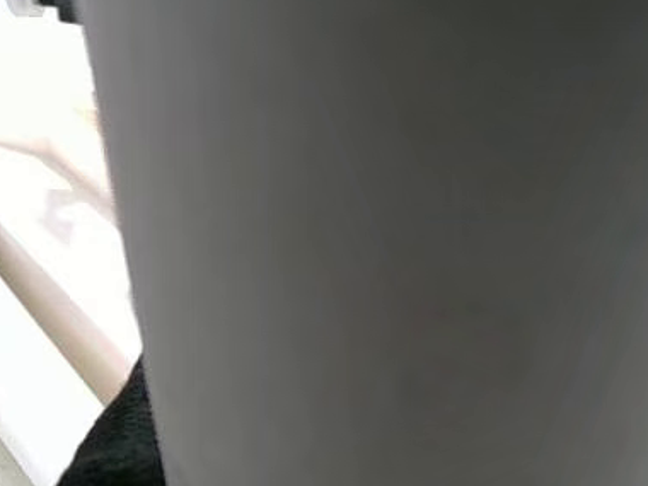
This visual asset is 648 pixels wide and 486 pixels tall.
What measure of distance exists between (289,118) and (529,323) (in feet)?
0.069

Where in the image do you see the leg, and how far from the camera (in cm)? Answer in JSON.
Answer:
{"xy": [452, 254], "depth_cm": 4.5}

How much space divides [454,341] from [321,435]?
1.4cm

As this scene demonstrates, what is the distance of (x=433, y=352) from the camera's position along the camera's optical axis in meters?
0.048

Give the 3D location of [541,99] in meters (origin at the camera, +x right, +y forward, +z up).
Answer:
(0.013, 0.041, 0.008)

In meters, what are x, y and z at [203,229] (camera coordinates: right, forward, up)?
(-0.009, 0.051, 0.001)

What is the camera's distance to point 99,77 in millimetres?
54

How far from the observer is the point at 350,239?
0.152ft

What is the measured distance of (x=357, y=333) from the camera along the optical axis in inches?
1.94

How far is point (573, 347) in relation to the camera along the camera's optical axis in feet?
0.154

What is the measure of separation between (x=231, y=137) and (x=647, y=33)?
2.6cm

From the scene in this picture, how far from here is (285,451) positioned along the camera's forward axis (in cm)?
5.5

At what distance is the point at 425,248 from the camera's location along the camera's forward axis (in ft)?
0.148

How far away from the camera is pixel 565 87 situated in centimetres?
4.1
